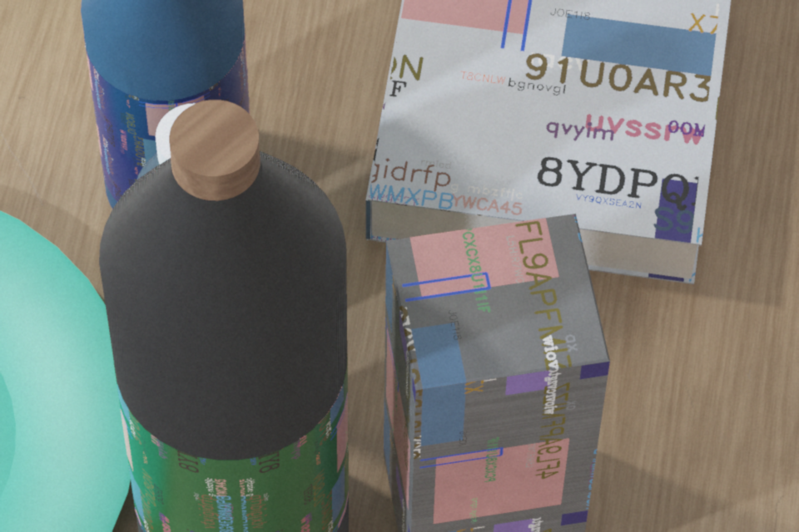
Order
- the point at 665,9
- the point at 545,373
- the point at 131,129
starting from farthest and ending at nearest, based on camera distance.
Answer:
the point at 665,9 → the point at 131,129 → the point at 545,373

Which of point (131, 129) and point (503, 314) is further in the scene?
point (131, 129)

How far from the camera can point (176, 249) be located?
1.082 metres

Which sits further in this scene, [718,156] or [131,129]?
[718,156]

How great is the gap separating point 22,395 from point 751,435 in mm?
312

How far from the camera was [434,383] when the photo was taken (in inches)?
45.41

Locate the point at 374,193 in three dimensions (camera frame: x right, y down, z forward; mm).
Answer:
(-11, -31, 1366)

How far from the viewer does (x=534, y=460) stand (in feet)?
4.013

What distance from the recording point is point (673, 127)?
54.49 inches

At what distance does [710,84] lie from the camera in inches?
54.93

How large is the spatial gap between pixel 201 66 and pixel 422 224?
0.492 feet

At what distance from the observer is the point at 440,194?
1.366 meters

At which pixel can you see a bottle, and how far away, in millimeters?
(230,336), 1097 millimeters

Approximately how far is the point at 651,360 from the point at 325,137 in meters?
0.181

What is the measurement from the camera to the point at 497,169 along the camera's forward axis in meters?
1.373

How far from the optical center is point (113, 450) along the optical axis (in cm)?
132.9

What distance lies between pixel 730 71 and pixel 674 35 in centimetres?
4.6

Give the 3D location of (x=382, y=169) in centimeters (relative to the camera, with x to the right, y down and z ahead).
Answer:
(-0.7, -4.2, 137.2)
